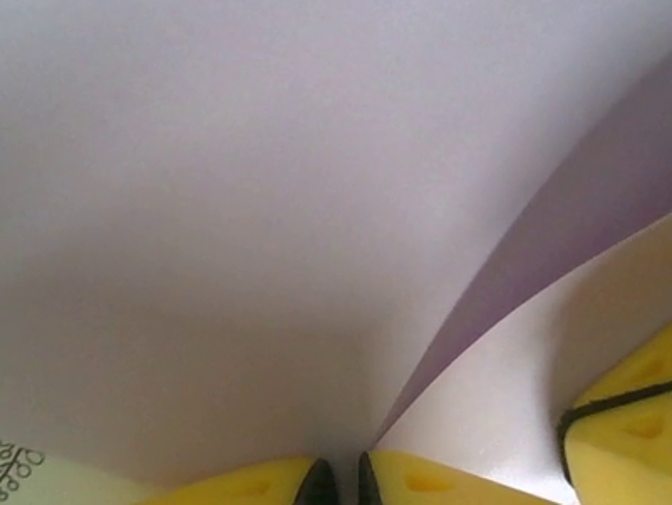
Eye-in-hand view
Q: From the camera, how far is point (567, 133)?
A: I'd say 3.4 inches.
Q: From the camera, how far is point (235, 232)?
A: I'd say 3.1 inches.
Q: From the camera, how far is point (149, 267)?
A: I'd say 3.0 inches.
